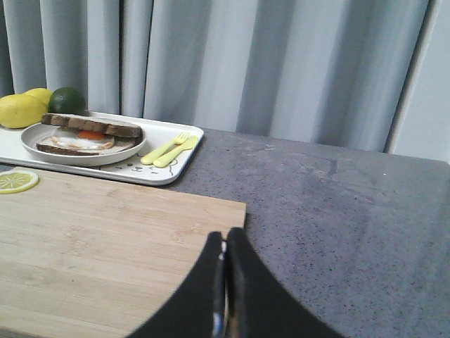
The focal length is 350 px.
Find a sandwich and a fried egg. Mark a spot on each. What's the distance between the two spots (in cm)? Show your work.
Sandwich: at (80, 135), depth ≈ 56.9 cm
Fried egg: at (65, 137), depth ≈ 56.2 cm
Gap in the image plane ≈ 2.2 cm
Depth gap = 56.9 - 56.2 = 0.7 cm
Straight-line distance = sqrt(gap in the image plane^2 + depth gap^2) = sqrt(2.2^2 + 0.7^2) = 2.3 cm
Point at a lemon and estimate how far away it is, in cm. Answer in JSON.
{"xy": [15, 181], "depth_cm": 43.9}
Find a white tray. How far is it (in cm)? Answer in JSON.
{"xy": [127, 170], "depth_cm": 53.9}
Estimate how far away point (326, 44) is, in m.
0.702
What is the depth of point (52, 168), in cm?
51.4
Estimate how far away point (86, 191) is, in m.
0.443
